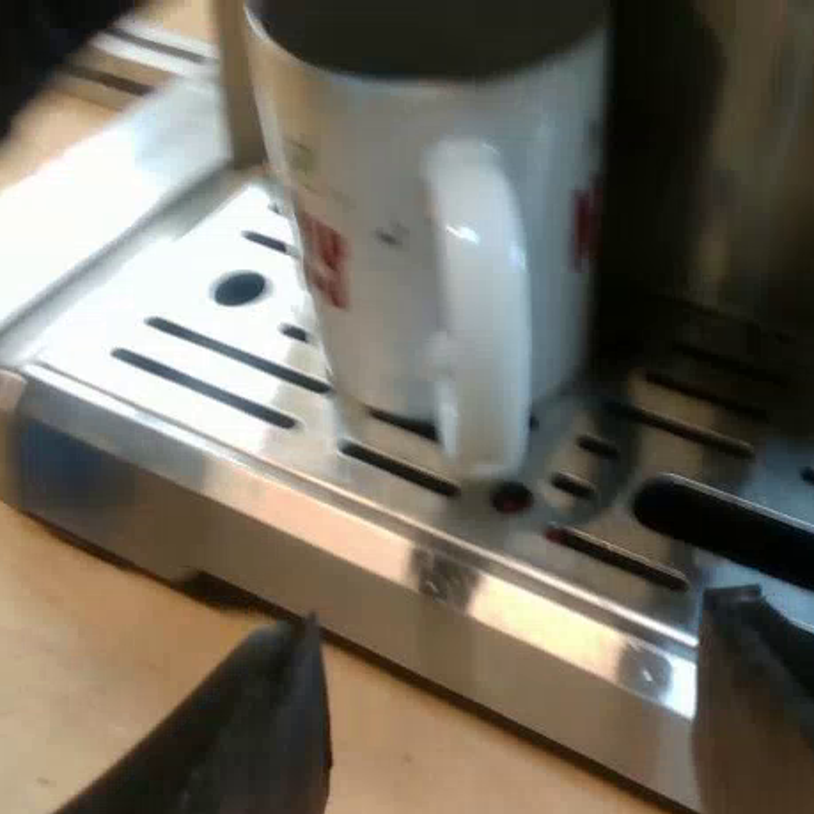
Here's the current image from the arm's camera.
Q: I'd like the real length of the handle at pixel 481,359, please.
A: 72mm
